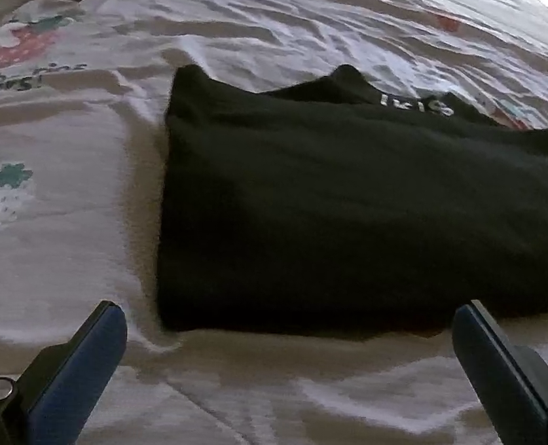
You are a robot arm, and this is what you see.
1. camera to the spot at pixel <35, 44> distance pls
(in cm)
36.8 cm.
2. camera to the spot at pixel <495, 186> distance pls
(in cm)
28.9 cm.
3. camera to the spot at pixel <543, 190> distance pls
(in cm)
29.7 cm.
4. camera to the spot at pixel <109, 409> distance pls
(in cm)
16.7 cm.
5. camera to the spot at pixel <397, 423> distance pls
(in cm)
18.3 cm.
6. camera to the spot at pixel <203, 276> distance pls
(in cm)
21.1 cm.
